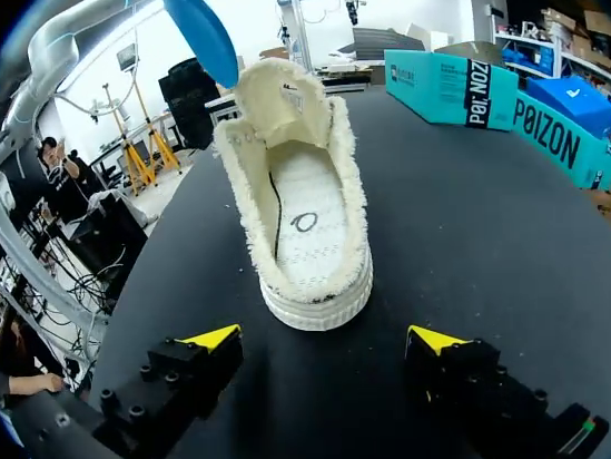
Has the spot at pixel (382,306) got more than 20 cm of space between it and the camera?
Nope.
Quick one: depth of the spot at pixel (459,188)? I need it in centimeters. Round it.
22 cm.
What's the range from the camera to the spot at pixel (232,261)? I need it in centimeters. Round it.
20 cm.
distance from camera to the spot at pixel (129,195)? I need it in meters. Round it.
2.62 m.
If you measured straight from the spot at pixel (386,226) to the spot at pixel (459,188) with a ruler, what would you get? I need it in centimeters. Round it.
11 cm.
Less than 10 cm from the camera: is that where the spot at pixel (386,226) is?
Nope.
